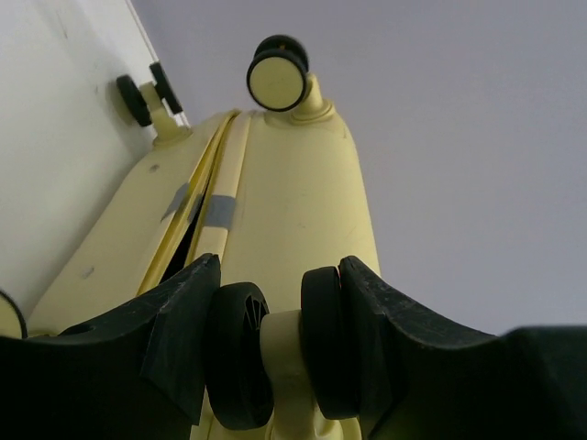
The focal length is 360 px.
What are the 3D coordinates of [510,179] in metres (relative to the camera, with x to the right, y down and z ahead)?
(0.338, -0.073, 0.562)

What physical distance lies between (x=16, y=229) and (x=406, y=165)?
49.4cm

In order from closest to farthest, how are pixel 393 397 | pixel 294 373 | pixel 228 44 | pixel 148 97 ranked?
pixel 393 397, pixel 294 373, pixel 148 97, pixel 228 44

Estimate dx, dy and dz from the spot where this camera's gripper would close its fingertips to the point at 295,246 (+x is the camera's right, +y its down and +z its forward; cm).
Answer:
(0.6, -0.4, 6.2)

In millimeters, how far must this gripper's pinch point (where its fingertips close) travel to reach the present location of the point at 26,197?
222

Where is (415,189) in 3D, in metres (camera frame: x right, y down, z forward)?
(0.197, -0.059, 0.589)

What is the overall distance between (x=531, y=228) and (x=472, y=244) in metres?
0.10

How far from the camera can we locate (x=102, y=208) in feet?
1.08

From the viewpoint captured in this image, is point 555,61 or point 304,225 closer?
point 304,225

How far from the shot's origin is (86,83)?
0.34m

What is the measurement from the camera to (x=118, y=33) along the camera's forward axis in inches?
15.82

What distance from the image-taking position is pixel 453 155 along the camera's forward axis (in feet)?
1.79

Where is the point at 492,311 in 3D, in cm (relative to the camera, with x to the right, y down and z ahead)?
(41.9, 18.3, 75.8)

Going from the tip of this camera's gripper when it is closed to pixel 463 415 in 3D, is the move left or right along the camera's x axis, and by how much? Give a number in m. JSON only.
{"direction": "right", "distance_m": 0.031}

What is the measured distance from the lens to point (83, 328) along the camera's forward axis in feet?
0.26

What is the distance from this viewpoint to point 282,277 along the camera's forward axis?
0.20m

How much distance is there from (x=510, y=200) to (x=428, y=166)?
156 mm

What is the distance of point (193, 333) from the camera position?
0.362 feet

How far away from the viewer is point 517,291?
0.72 meters

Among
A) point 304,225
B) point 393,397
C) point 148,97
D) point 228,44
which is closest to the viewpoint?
point 393,397

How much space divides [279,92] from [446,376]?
0.956 ft

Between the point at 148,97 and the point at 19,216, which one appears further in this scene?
the point at 148,97

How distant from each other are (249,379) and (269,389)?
11 millimetres

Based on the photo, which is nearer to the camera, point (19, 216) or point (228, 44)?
point (19, 216)

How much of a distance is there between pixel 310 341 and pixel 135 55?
1.449ft

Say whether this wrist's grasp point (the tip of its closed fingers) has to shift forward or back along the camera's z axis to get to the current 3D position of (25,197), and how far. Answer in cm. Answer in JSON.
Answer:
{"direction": "forward", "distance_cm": 10.8}

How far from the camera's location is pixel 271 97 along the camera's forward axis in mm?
311
